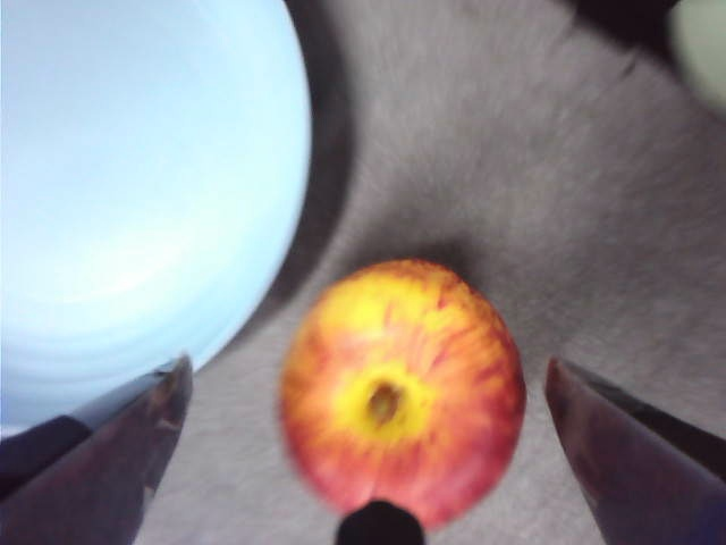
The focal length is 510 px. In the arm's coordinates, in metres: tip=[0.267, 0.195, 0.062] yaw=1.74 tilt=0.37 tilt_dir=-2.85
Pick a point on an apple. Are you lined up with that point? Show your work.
Apple: pixel (403, 392)
Where the gripper would land: (371, 369)
Gap right in the picture ~ 0.008 m
Gap up in the picture ~ -0.004 m
Picture right, in the arm's axes = (cos(yaw), sin(yaw)) = (cos(1.74), sin(1.74)) = (-0.168, 0.986)
Picture up, in the arm's axes = (-sin(yaw), cos(yaw)) = (-0.986, -0.168)
Move = gap right * picture right + gap up * picture up = 0.008 * (-0.168, 0.986) + (-0.004) * (-0.986, -0.168) = (0.003, 0.009) m
New position = tip + move = (0.267, 0.195) + (0.003, 0.009) = (0.270, 0.204) m
Length of the move = sqrt(0.003**2 + 0.009**2) = 0.009 m
Lined up (within 0.02 m)? 0.009 < 0.02, so yes
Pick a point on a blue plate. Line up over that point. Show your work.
Blue plate: pixel (126, 193)
Where the gripper would land: (371, 369)
Gap right in the picture ~ -0.093 m
Gap up in the picture ~ 0.052 m
Picture right, in the arm's axes = (cos(yaw), sin(yaw)) = (cos(1.74), sin(1.74)) = (-0.168, 0.986)
Picture up, in the arm's axes = (-sin(yaw), cos(yaw)) = (-0.986, -0.168)
Move = gap right * picture right + gap up * picture up = -0.093 * (-0.168, 0.986) + 0.052 * (-0.986, -0.168) = (-0.036, -0.100) m
New position = tip + move = (0.267, 0.195) + (-0.036, -0.100) = (0.231, 0.095) m
Length of the move = sqrt((-0.036)**2 + (-0.100)**2) = 0.106 m
Lined up before moving (within 0.02 m)? 0.106 >= 0.02, so no
